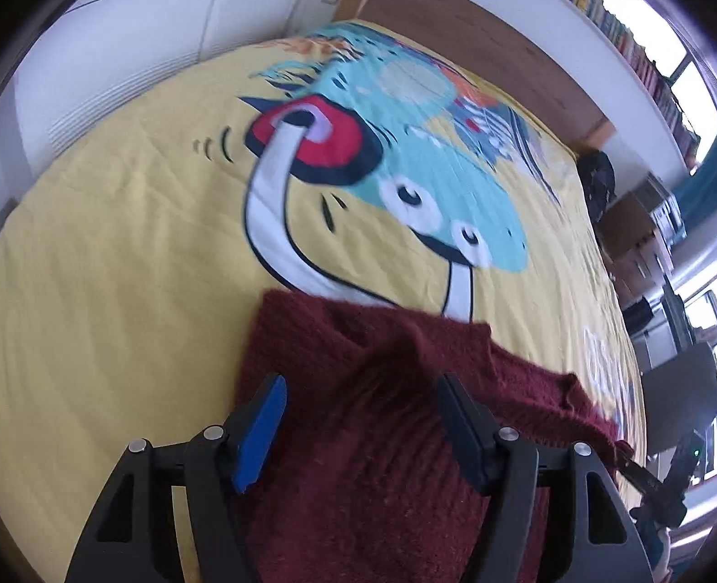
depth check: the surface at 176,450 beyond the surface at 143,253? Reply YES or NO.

NO

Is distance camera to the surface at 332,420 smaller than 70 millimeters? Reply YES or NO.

NO

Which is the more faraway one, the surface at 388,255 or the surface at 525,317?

surface at 525,317

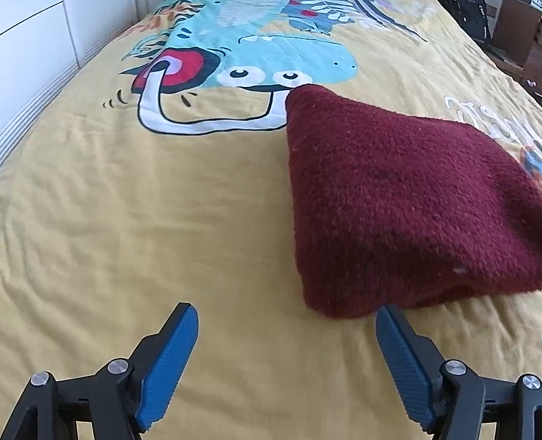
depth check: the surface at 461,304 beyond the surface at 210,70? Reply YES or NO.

NO

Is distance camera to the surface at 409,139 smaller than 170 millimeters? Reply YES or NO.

NO

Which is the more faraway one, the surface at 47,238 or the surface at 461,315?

surface at 47,238

